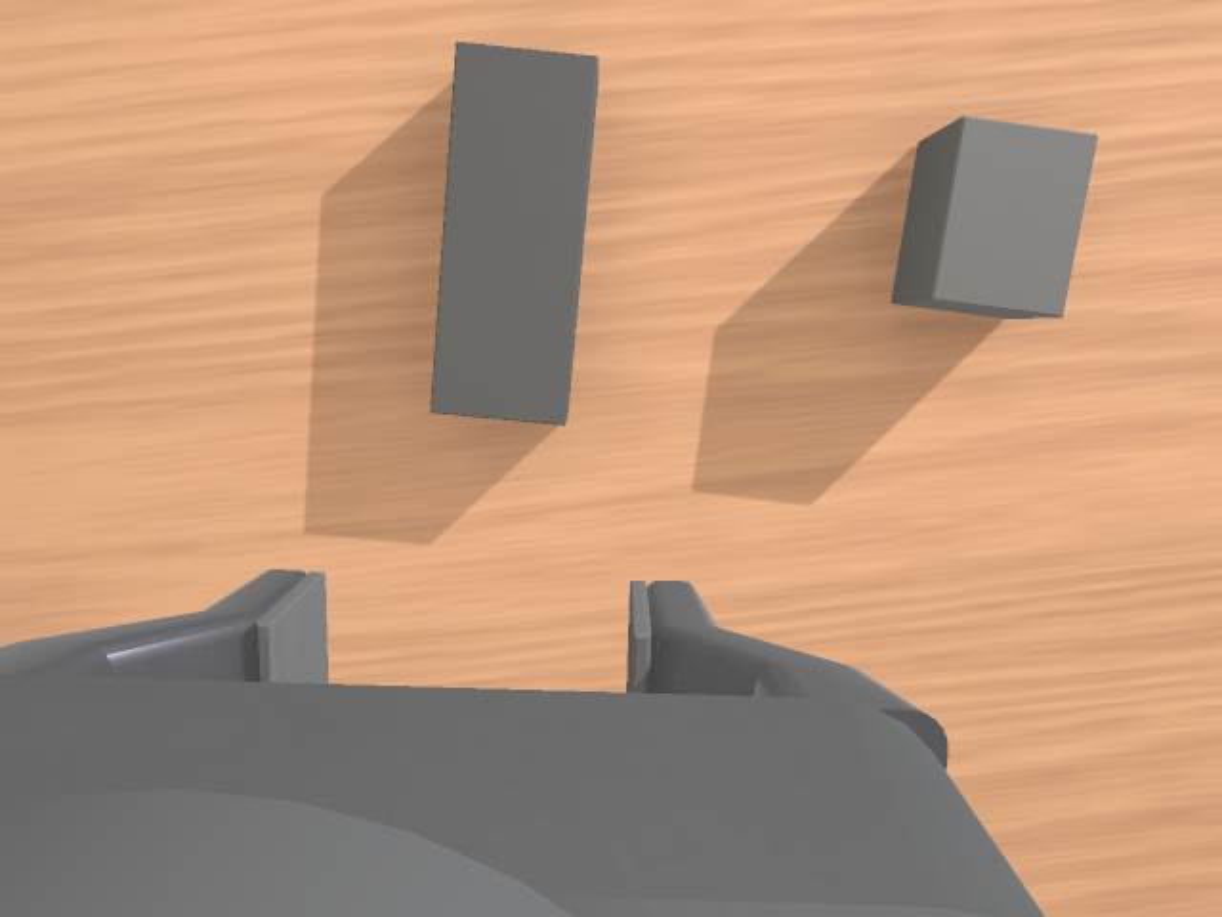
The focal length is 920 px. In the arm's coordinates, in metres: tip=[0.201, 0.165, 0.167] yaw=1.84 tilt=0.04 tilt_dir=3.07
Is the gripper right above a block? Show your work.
Block: pixel (512, 232)
Going straight down, the gripper lands at: (562, 434)
Error right in the picture ≈ -0.018 m
Error up in the picture ≈ 0.075 m
Picture right, in the arm's axes = (cos(yaw), sin(yaw)) = (cos(1.84), sin(1.84)) = (-0.266, 0.964)
Picture up, in the arm's axes = (-sin(yaw), cos(yaw)) = (-0.964, -0.266)
Move = error right * picture right + error up * picture up = -0.018 * (-0.266, 0.964) + 0.075 * (-0.964, -0.266) = (-0.068, -0.037) m
New position = tip + move = (0.201, 0.165) + (-0.068, -0.037) = (0.133, 0.128) m
Length of the move = sqrt((-0.068)^2 + (-0.037)^2) = 0.077 m
Lined up (within 0.02 m)? 0.077 >= 0.02, so no
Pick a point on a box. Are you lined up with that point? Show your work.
Box: pixel (993, 218)
Going straight down, the gripper lands at: (562, 434)
Error right in the picture ≈ 0.147 m
Error up in the picture ≈ 0.083 m
Picture right, in the arm's axes = (cos(yaw), sin(yaw)) = (cos(1.84), sin(1.84)) = (-0.266, 0.964)
Picture up, in the arm's axes = (-sin(yaw), cos(yaw)) = (-0.964, -0.266)
Move = error right * picture right + error up * picture up = 0.147 * (-0.266, 0.964) + 0.083 * (-0.964, -0.266) = (-0.119, 0.120) m
New position = tip + move = (0.201, 0.165) + (-0.119, 0.120) = (0.082, 0.285) m
Length of the move = sqrt((-0.119)^2 + 0.120^2) = 0.169 m
Lined up (within 0.02 m)? 0.169 >= 0.02, so no
